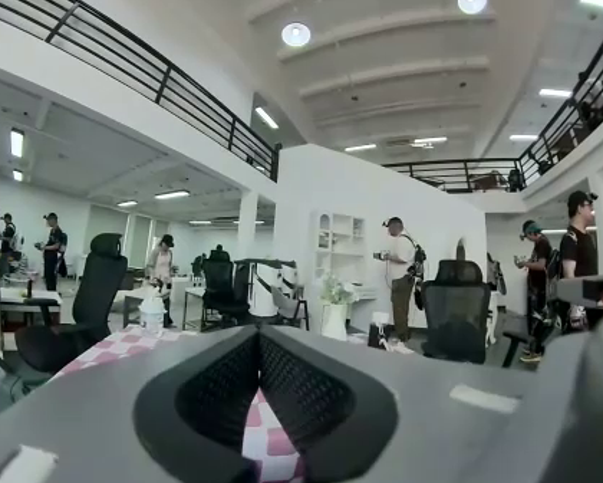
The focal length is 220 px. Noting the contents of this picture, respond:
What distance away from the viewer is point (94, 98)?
1.240 meters

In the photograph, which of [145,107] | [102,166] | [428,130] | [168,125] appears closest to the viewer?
[145,107]

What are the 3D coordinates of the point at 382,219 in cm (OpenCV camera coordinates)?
(139.2, -36.4, 367.3)

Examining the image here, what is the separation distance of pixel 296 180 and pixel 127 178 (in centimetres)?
361.7

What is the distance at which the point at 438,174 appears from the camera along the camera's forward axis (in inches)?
205.85

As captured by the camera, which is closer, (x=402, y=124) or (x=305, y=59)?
(x=305, y=59)

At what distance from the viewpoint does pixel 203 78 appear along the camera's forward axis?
9.382ft

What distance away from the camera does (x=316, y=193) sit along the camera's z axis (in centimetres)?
416.4

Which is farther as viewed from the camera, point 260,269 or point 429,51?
point 429,51

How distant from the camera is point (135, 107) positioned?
5.509 feet

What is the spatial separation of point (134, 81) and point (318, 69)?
16.271 feet

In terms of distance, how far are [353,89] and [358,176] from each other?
364.3 centimetres

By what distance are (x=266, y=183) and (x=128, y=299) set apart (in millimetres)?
3210

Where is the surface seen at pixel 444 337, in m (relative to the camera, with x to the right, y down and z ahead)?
(0.942, 0.621, 1.285)

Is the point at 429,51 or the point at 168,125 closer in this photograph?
the point at 168,125

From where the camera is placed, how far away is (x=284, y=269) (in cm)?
380.2

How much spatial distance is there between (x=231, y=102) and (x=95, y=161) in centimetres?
290.3

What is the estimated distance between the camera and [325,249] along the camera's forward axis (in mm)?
3350

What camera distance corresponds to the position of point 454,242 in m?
3.294

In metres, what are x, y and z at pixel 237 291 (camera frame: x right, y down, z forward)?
(-0.940, 0.760, 3.121)

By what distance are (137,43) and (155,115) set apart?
1.151 metres

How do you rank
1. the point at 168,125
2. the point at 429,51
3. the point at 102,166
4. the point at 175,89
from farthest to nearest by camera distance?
the point at 429,51
the point at 102,166
the point at 175,89
the point at 168,125

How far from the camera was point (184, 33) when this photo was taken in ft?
7.647
